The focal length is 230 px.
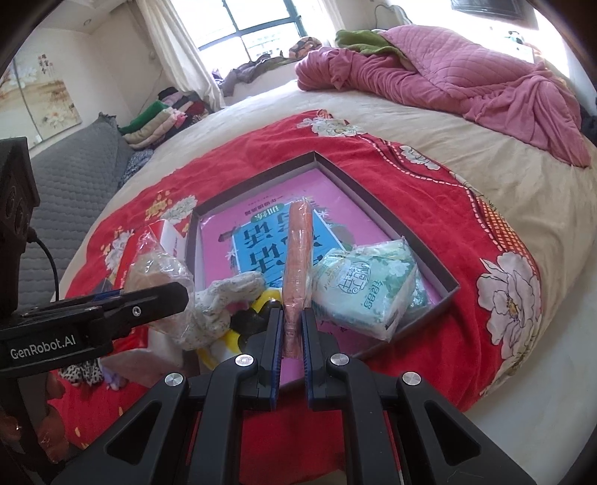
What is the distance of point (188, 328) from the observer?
0.14 m

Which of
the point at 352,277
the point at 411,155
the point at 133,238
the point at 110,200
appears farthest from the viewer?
the point at 110,200

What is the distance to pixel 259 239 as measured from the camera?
289mm

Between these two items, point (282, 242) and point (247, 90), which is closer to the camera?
point (282, 242)

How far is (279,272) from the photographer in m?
0.24

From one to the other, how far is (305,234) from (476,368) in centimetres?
17.6

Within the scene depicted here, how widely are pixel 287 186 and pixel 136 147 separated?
187.6 cm

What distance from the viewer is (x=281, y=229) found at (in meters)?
0.29

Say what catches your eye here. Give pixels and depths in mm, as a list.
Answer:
- green tissue pack (366,287): 132 mm
- flat orange-pink packet (297,243): 135 mm
- grey plush (216,306): 159 mm

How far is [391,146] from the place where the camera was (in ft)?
1.06

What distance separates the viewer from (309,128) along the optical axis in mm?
480

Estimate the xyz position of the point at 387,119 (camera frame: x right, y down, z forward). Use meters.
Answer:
(0.225, -0.329, 0.454)

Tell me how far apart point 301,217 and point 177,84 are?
283.1 cm

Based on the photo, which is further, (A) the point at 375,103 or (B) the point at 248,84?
(B) the point at 248,84

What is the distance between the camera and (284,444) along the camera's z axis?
0.13 metres

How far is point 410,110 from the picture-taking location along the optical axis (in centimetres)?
47.0

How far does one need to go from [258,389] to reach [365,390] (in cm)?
3.5

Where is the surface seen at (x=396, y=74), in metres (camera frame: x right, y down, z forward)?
(0.334, -0.591, 0.523)
